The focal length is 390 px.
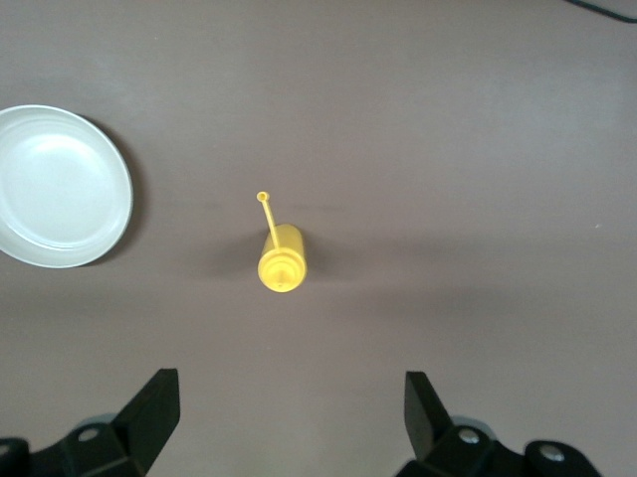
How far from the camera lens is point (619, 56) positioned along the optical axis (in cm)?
49.9

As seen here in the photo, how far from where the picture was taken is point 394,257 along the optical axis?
53.9 cm

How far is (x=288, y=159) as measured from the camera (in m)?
0.50

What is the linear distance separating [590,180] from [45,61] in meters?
0.72

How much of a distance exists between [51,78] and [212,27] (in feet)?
0.67

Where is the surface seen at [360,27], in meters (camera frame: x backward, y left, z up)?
(-0.472, -0.049, 0.263)

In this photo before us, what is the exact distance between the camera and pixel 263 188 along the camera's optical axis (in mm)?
508

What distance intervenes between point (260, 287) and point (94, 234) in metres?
0.23

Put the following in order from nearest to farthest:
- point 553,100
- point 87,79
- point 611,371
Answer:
point 87,79, point 553,100, point 611,371

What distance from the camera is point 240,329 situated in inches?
21.71

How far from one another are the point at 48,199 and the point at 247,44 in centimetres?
32.2

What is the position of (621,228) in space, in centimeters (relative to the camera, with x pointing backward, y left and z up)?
(-55.2, -43.5, 1.8)

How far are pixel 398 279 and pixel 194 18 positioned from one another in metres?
0.42

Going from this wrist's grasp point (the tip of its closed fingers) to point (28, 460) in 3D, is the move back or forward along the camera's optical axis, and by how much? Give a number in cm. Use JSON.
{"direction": "back", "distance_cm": 6.2}

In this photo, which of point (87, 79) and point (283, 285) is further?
point (87, 79)

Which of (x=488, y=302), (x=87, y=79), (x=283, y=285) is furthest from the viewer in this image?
(x=488, y=302)

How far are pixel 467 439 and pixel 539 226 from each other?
0.52 meters

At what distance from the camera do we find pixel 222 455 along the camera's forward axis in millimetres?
596

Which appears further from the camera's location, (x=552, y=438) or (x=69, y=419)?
(x=552, y=438)

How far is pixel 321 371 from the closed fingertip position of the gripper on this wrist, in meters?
0.43

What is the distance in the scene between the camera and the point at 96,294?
527 mm

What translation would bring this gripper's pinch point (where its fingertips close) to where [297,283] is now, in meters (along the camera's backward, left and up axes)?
(-0.221, 0.013, 0.016)

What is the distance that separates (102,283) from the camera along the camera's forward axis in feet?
1.72

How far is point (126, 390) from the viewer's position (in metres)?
0.56

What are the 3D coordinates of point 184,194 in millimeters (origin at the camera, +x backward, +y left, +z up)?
(-504, 179, 60)

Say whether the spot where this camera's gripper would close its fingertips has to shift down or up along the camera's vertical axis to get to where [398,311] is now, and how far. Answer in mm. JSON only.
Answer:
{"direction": "down", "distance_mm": 44}

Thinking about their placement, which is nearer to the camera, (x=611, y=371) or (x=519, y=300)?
(x=519, y=300)
